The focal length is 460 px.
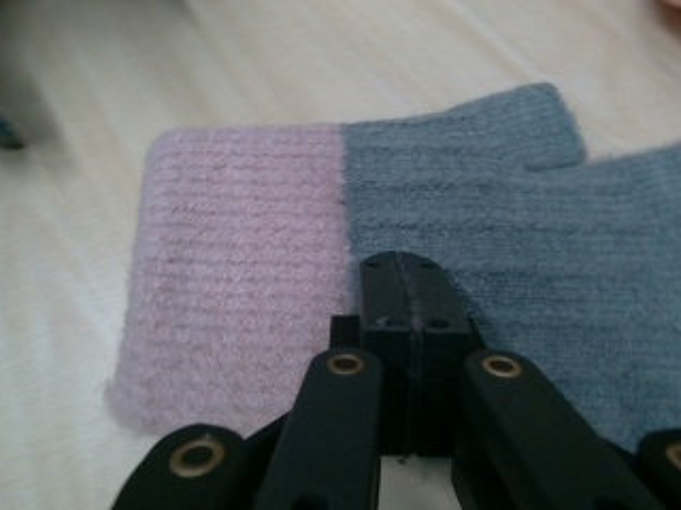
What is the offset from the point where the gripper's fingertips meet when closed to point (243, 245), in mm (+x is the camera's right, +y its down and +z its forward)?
(-35, -9, 1)

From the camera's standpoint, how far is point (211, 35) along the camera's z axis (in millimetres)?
169

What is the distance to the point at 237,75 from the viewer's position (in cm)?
15.9

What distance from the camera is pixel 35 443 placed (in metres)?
0.119

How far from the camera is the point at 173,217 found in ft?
0.449

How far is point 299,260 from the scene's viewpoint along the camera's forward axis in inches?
4.30

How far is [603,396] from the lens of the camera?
3.47 inches

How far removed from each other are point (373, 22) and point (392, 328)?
12.7cm

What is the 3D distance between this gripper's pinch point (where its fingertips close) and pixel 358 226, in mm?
15

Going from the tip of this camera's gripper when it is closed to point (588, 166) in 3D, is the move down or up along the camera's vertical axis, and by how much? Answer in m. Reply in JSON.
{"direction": "up", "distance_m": 0.029}

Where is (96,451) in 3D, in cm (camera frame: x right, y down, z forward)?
(-6.1, 4.9, 11.6)

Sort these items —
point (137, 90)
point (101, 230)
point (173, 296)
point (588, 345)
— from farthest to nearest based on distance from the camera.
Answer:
1. point (137, 90)
2. point (101, 230)
3. point (173, 296)
4. point (588, 345)

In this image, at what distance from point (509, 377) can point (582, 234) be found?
5.2 cm

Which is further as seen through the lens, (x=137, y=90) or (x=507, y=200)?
(x=137, y=90)

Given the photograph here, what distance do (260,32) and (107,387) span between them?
12.7 centimetres

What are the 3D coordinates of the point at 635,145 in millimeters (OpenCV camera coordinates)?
(86, -32, 131)

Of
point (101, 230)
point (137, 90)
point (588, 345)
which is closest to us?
point (588, 345)

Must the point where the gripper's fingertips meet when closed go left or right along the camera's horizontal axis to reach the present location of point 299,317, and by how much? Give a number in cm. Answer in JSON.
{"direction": "left", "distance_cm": 2.0}

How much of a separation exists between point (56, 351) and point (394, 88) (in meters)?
0.127

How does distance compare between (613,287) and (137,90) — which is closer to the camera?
(613,287)

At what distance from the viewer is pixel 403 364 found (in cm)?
7.6

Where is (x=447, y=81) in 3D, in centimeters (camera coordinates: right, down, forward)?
(3.5, -5.6, 14.7)

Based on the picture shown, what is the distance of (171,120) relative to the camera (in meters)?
0.155

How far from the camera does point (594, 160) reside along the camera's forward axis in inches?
4.71

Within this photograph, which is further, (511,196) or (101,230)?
(101,230)

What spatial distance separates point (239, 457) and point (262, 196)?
78mm

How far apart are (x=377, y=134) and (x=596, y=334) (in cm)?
7.5
